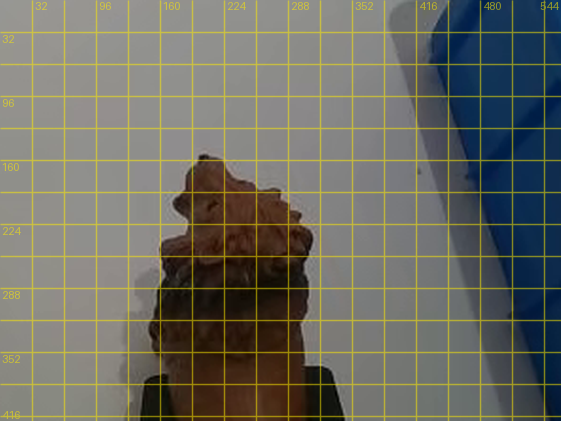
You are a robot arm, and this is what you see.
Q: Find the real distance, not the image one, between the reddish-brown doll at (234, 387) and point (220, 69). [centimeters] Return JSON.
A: {"result_cm": 11}
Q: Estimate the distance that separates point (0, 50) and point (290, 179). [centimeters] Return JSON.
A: {"result_cm": 9}
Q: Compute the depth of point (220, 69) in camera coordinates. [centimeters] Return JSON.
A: {"result_cm": 23}
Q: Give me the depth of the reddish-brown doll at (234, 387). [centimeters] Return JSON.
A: {"result_cm": 16}
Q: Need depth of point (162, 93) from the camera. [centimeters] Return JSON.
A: {"result_cm": 22}
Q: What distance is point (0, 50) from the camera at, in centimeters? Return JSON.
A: {"result_cm": 21}
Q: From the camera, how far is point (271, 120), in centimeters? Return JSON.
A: {"result_cm": 23}
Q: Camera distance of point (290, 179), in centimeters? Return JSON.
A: {"result_cm": 22}
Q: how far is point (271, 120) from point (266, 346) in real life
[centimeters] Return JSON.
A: {"result_cm": 9}
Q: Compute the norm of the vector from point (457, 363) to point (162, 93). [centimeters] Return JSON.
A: {"result_cm": 11}
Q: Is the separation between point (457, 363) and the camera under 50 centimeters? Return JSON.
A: {"result": true}
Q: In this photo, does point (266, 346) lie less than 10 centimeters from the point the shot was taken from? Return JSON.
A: {"result": false}
